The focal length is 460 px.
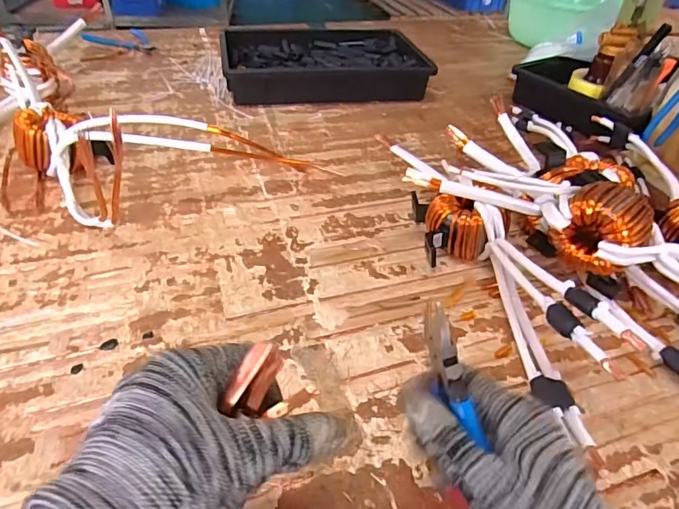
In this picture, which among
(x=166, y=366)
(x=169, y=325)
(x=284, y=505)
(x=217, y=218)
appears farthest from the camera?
(x=217, y=218)

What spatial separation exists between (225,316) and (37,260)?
210mm

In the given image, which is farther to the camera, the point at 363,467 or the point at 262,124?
the point at 262,124

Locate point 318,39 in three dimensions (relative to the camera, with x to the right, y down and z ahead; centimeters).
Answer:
(-4.3, -44.3, 94.8)

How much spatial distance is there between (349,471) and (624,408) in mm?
236

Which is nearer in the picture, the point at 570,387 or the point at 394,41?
the point at 570,387

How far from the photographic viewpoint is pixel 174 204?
1.818ft

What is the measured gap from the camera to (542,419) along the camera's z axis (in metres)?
0.224

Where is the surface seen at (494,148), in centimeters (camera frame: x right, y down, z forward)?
(24.5, -16.8, 72.6)

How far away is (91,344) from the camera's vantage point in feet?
1.298

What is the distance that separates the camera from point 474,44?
115.7cm

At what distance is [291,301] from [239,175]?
0.241 meters

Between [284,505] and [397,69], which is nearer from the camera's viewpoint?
[284,505]

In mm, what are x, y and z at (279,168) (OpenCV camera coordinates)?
(-82, -117, 631)

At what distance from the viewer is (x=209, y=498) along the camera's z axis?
0.168 metres

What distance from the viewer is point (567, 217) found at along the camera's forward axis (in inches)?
16.79

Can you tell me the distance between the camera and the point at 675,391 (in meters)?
0.392

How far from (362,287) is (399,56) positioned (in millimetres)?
613

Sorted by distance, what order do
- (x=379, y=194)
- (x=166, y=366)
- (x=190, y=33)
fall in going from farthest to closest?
(x=190, y=33) → (x=379, y=194) → (x=166, y=366)

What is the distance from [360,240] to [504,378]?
0.215 m

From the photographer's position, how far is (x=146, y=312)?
0.425 metres

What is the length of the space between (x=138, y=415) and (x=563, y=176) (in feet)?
1.621

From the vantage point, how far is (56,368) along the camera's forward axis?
0.374 m
